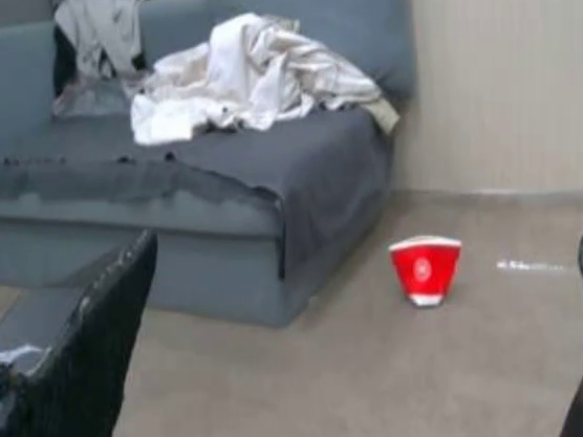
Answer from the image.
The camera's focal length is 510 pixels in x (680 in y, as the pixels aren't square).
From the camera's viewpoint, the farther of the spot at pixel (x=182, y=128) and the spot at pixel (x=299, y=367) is the spot at pixel (x=182, y=128).
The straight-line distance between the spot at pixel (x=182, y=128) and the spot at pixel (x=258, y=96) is 20.4 cm.
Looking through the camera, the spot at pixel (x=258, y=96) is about 133.6 cm away.
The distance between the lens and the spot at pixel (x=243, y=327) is 109.0 cm.
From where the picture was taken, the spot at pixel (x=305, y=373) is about 92.1 cm away.
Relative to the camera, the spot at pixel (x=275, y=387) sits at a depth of 89.3 cm.
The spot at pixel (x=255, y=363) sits 96.6 cm from the camera.
